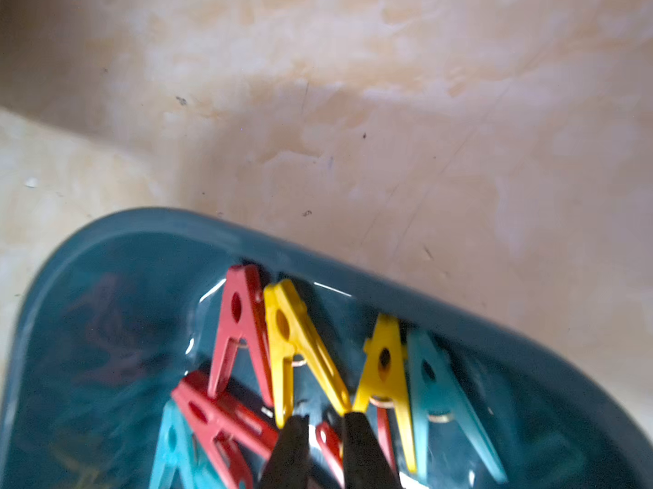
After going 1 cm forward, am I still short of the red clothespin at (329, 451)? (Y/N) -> Y
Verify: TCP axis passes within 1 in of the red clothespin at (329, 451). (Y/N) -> N
